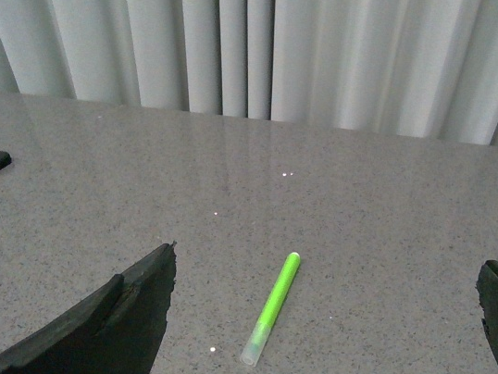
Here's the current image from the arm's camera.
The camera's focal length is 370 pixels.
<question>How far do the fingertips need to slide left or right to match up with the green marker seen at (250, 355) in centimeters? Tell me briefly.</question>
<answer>Should be 4 cm to the left.</answer>
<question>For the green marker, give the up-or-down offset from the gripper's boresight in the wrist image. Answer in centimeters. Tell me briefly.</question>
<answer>22 cm down in the wrist view.</answer>
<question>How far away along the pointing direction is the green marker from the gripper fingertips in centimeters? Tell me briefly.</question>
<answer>It's 12 cm.</answer>
